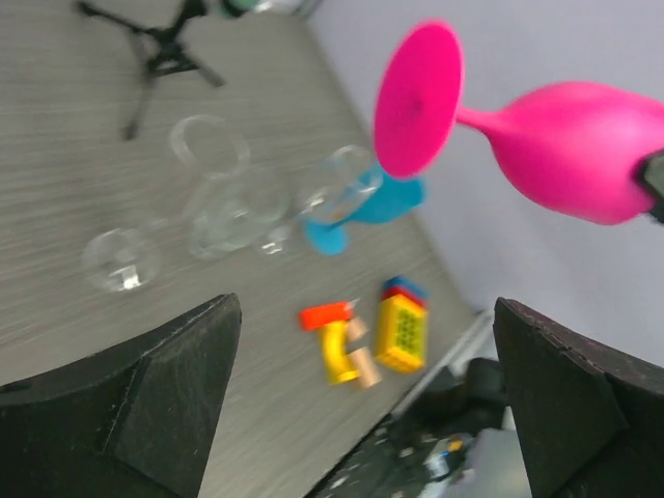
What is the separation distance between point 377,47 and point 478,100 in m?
0.235

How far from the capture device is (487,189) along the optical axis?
2.634 ft

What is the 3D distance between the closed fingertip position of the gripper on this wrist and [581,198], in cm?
17.1

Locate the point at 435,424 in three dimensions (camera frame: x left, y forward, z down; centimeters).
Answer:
(-14.6, 61.7, 24.7)

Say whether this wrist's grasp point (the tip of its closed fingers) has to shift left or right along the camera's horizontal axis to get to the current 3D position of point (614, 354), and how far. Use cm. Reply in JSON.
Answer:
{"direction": "right", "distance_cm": 4.9}

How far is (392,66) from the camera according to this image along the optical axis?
22.0 cm

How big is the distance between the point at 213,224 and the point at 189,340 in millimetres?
414

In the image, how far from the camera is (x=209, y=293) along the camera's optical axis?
1.719 ft

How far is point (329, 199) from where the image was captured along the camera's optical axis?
50.1cm

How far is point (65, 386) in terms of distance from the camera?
3.12 inches

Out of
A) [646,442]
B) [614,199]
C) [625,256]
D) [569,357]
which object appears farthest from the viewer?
[625,256]

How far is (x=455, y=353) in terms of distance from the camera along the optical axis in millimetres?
762

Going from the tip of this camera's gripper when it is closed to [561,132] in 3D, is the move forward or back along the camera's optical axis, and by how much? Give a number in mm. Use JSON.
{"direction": "forward", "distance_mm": 79}

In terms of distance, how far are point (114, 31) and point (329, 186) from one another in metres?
0.366

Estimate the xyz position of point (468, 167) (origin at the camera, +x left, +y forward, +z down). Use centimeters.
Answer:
(-25.5, 81.5, -15.2)

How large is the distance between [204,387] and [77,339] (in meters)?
0.360

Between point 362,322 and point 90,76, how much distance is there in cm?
46.2

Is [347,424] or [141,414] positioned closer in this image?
[141,414]

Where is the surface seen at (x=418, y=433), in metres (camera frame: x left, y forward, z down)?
(-0.122, 0.614, 0.257)

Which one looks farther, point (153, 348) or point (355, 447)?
point (355, 447)

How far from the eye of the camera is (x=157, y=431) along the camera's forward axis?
9.6 centimetres

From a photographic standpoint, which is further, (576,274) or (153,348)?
(576,274)

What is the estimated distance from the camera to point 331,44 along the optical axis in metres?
0.929

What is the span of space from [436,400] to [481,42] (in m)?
0.593

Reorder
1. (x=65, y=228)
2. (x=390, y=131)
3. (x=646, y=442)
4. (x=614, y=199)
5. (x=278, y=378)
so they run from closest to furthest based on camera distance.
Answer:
(x=646, y=442) → (x=390, y=131) → (x=614, y=199) → (x=65, y=228) → (x=278, y=378)

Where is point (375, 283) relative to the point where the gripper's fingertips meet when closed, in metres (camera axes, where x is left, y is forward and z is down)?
(-0.059, 0.558, 0.036)

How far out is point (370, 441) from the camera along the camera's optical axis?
570 mm
